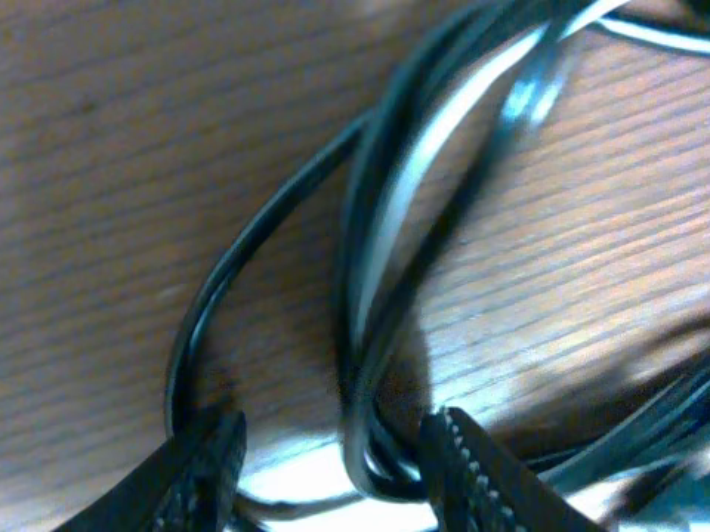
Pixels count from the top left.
point-to-point distance the spot at (x=525, y=328)–the spot at (x=332, y=186) (mm): 52
distance from camera to the spot at (x=98, y=139) (mm): 83
the spot at (x=471, y=45)–the spot at (x=98, y=139) distance (mm): 69
the spot at (x=471, y=45) depth estimate (mm): 89
depth of the spot at (x=151, y=155) (mm): 85
the spot at (x=525, y=328) depth (mm): 106
the spot at (x=224, y=243) depth (mm): 90
